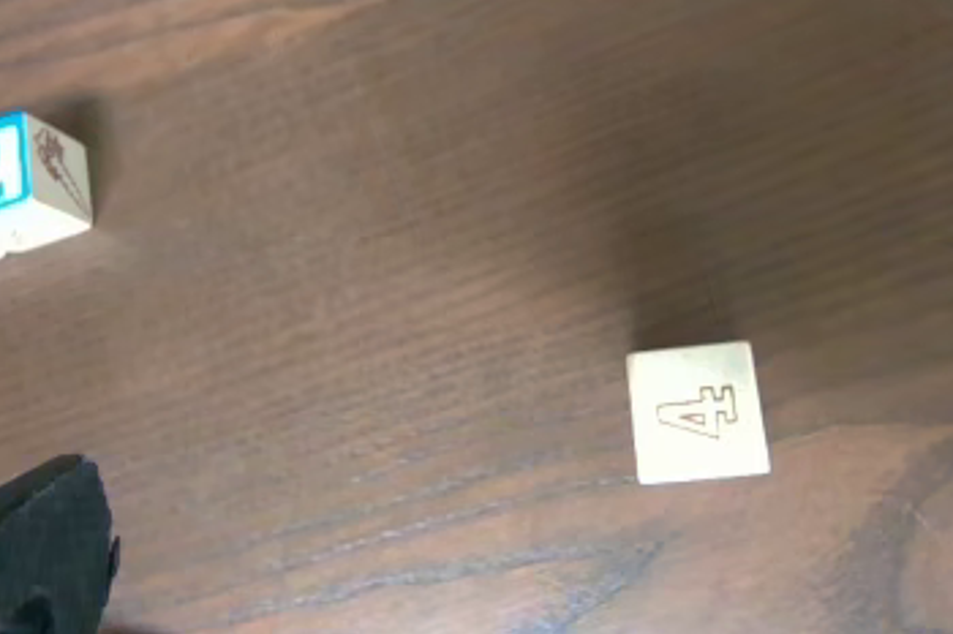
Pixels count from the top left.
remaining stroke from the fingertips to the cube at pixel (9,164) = 16.4 cm
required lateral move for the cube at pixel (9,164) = left
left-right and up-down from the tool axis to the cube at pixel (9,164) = 15.1 cm left, then 2.6 cm down
